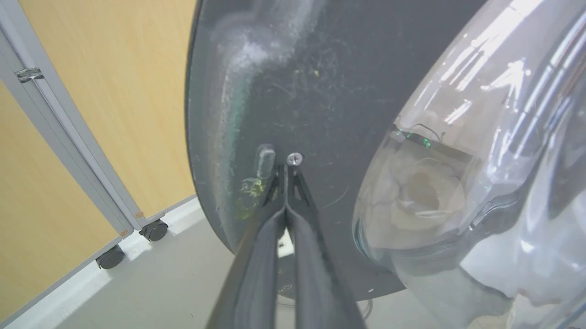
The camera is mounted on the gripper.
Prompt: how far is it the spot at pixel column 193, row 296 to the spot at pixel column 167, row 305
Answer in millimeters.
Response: They're about 63mm apart.

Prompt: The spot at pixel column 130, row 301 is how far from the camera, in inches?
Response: I'd estimate 21.4in.

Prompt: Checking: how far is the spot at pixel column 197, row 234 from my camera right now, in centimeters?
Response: It's 69.6cm away.

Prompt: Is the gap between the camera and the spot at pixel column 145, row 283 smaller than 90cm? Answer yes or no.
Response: Yes.

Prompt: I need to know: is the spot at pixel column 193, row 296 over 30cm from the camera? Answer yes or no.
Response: Yes.

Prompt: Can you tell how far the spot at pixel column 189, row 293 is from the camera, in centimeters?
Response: Somewhere near 55.4cm.

